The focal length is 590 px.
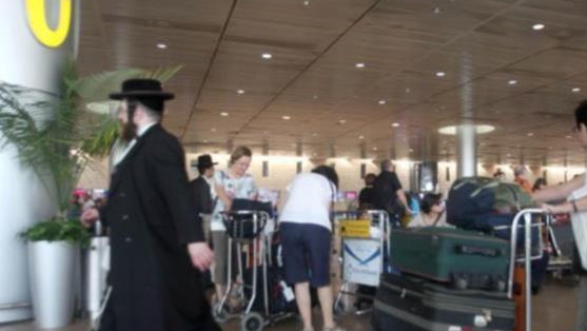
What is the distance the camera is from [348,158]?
37567mm

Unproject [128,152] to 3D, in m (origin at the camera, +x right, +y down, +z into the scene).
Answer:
(-0.85, -0.06, 3.14)

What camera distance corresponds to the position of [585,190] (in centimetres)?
282

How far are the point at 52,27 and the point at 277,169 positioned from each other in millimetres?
33025

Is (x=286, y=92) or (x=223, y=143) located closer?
(x=286, y=92)

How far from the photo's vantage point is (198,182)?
21.0 feet

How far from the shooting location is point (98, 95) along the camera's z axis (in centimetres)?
520

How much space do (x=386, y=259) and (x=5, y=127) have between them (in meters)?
3.51

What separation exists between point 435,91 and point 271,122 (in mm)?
8166

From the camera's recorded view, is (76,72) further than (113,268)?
Yes

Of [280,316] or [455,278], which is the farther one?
[280,316]

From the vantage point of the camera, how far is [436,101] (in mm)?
18520

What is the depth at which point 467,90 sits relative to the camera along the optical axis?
1662 centimetres

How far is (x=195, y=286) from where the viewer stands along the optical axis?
323 cm

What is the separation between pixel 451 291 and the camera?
244 centimetres

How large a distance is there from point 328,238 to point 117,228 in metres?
1.92

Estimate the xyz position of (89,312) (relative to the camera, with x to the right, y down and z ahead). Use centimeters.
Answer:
(-187, 136, 555)

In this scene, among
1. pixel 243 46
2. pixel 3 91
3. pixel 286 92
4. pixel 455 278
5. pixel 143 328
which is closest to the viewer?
pixel 455 278

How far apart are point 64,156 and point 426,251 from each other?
11.9ft

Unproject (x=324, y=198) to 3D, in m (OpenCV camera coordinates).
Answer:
(0.24, 0.26, 4.57)

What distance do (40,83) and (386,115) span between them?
54.8 ft

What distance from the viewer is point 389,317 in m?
2.78

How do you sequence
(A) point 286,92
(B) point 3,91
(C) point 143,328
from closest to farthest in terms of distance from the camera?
(C) point 143,328
(B) point 3,91
(A) point 286,92
